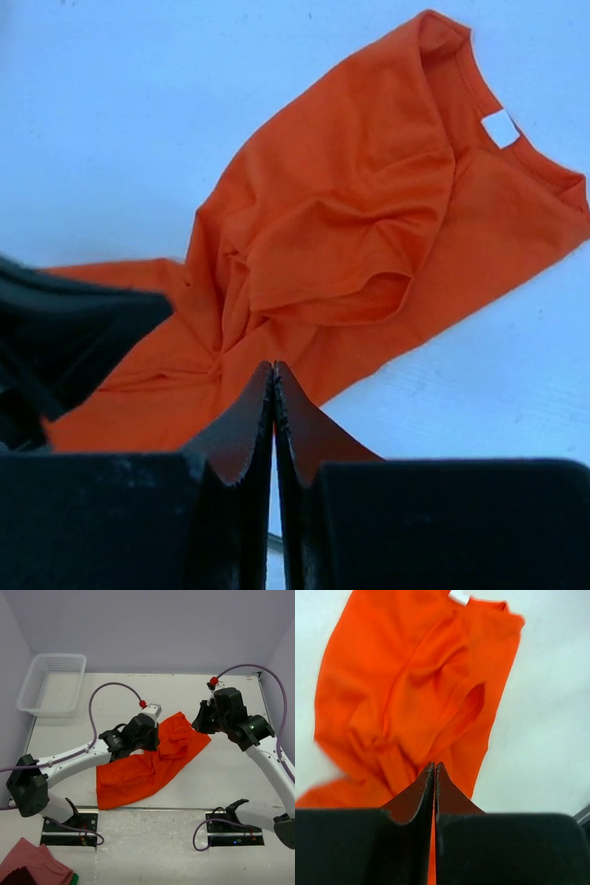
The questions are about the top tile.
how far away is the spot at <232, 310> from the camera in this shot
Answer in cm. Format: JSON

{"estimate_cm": 40.2}

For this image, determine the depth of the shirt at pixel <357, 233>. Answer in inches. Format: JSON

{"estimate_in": 14.7}

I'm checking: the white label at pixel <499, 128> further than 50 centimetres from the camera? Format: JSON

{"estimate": false}

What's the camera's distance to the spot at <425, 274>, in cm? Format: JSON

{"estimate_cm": 36.7}

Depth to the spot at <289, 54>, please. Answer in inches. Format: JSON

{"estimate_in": 15.8}

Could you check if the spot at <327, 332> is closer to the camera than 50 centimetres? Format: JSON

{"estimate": true}

